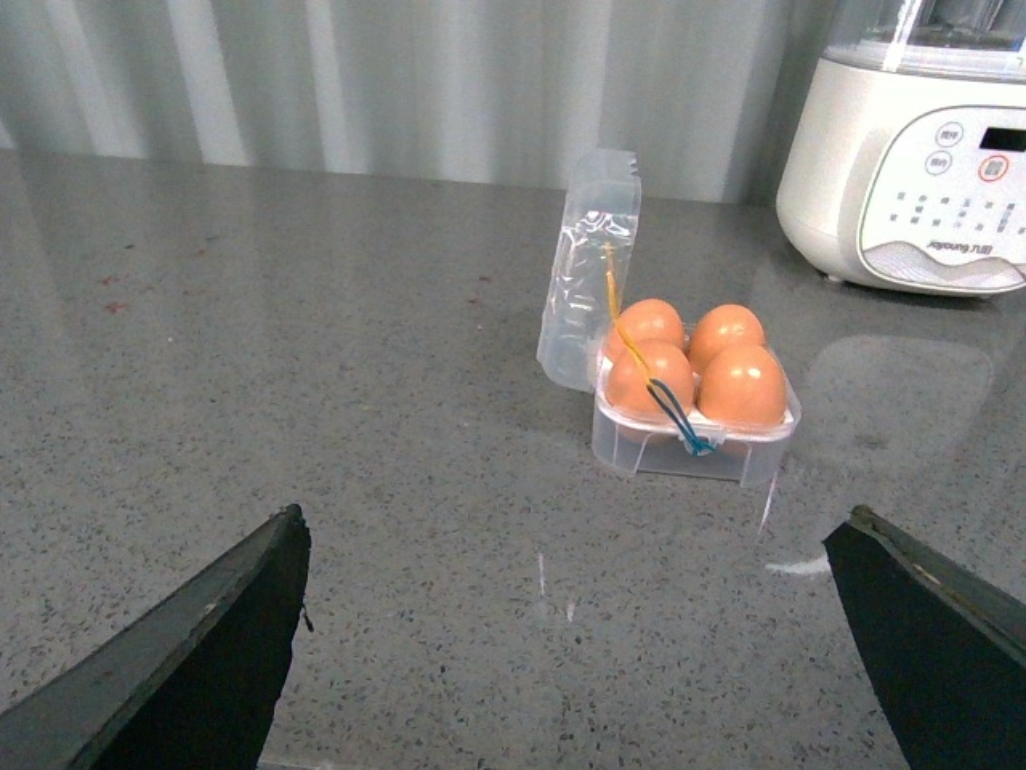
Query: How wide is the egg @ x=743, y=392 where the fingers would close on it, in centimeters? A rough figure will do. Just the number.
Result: 4
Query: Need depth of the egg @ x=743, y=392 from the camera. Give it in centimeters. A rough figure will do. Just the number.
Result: 30
